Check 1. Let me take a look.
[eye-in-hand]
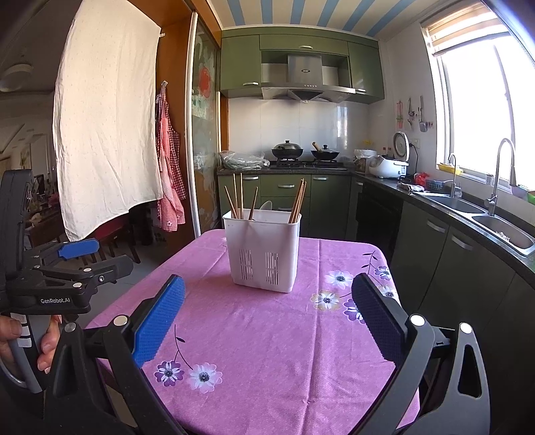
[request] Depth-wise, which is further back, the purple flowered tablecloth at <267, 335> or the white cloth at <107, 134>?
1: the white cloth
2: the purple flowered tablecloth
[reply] 1: the white cloth
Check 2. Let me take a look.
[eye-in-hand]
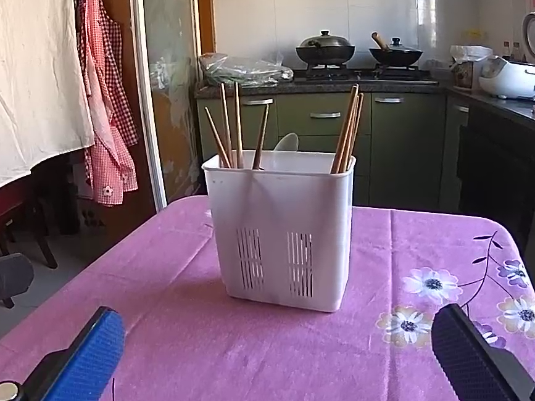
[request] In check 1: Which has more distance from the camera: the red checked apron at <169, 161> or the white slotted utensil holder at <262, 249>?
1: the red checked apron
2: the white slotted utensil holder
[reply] 1: the red checked apron
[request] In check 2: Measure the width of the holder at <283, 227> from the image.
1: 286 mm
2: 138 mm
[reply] 2: 138 mm
